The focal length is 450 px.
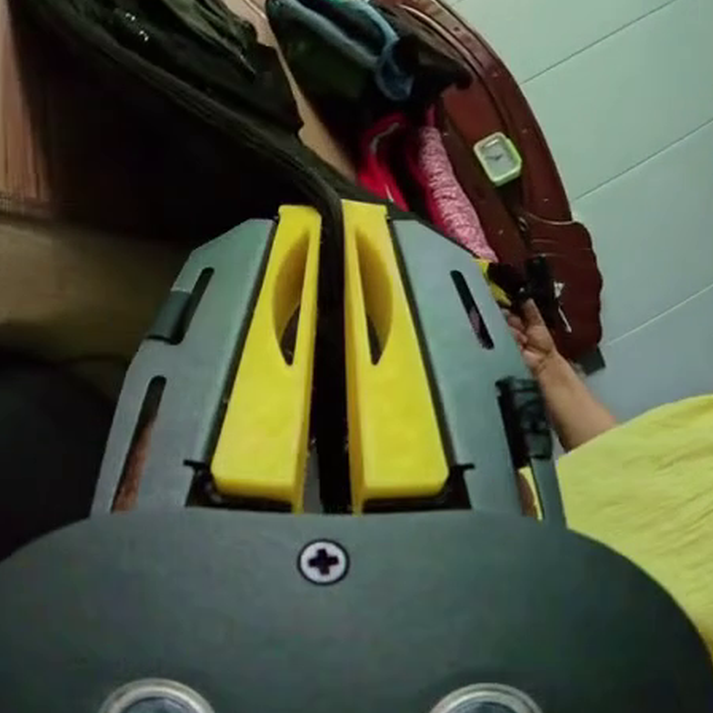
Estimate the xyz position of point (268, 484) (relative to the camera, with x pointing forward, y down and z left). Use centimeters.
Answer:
(6.9, 2.0, 1.3)

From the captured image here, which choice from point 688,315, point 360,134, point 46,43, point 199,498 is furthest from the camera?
point 688,315

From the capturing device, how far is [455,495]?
7.3cm

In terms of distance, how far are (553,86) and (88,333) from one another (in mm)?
1992

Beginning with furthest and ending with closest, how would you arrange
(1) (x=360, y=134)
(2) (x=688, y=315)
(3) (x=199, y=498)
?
(2) (x=688, y=315) > (1) (x=360, y=134) > (3) (x=199, y=498)

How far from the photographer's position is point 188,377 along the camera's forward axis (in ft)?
0.255

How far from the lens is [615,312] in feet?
5.386

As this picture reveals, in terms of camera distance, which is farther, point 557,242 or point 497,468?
point 557,242

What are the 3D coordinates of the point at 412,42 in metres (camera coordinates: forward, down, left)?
(1.055, -0.871, -0.180)

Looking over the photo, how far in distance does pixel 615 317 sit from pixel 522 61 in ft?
3.819

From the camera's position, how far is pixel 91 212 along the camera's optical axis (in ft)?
0.881

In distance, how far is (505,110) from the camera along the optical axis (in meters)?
1.578

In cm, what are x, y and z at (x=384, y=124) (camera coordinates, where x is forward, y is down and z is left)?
(124.2, -69.4, -9.5)

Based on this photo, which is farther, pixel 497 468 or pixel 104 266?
pixel 104 266

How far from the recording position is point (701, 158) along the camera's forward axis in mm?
1408

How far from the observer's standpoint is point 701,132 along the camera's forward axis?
138.6 centimetres

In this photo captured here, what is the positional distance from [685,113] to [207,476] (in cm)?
214.1

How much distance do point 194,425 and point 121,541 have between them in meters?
0.023

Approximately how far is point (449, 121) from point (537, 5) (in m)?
0.807

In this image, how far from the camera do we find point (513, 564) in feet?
0.189

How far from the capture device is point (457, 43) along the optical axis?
1602mm

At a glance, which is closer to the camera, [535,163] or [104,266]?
[104,266]

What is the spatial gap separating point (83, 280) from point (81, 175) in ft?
0.256
